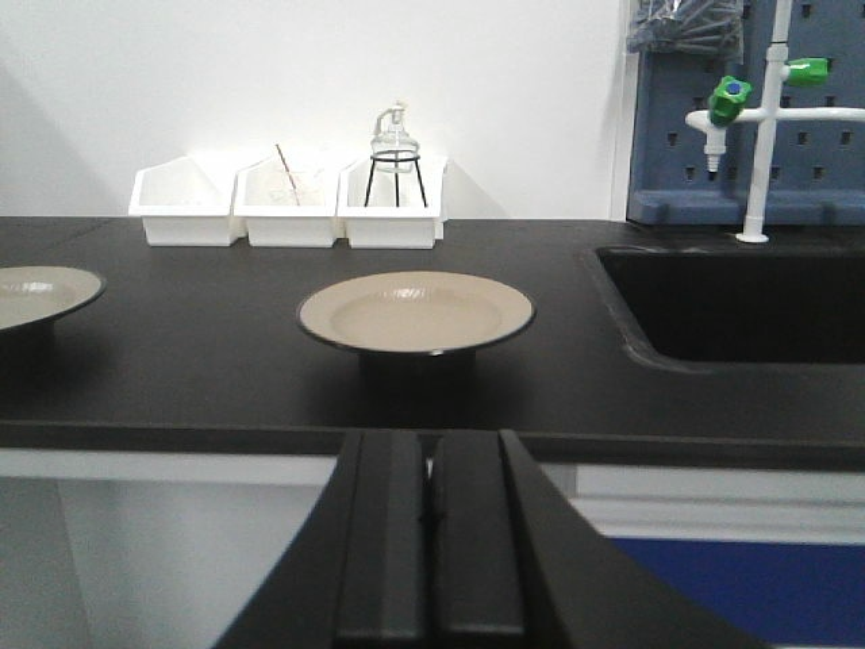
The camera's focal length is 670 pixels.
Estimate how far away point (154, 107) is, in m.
1.19
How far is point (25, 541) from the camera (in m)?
0.94
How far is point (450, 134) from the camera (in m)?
1.17
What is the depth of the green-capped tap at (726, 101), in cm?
75.1
